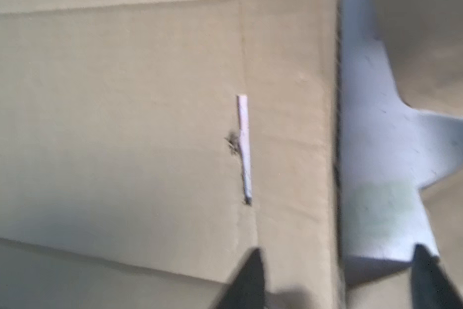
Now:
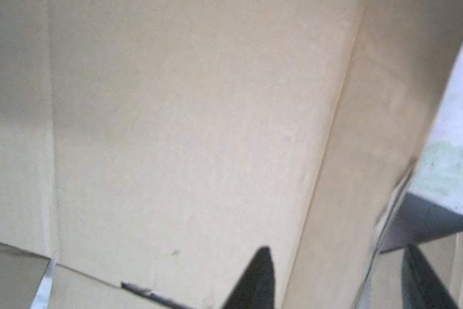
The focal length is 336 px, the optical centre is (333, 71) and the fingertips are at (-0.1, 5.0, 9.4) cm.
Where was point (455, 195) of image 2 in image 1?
[399, 234]
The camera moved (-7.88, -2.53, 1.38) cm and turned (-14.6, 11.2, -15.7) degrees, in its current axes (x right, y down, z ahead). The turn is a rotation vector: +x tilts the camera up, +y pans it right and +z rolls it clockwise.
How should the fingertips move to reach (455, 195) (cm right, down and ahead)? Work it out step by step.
Match in image 1: (399, 234)
Lens distortion: small
Without the rotation = (399, 234) rotated by (14.6, -11.2, 15.7) degrees = (299, 140)
Parallax in x = 299 - 455 = -156 px
Pixels from centre = 299 - 333 = -34 px
Depth = (focal length * move right - pixels from centre * move ahead) / parallax = (336 * (-7.88) - (-34) * 1.38) / (-156) = (-2647.68 - (-46.92)) / (-156) = -2600.76 / (-156) = 16.7 cm
Right of the camera ~ 6.1 cm
Down from the camera ~ 5.7 cm
Offset = (right, down, depth) - fingertips = (6.1, 5.7, 16.7) - (-0.1, 5.0, 9.4) = (6.2, 0.7, 7.3) cm
Between the fingers? no
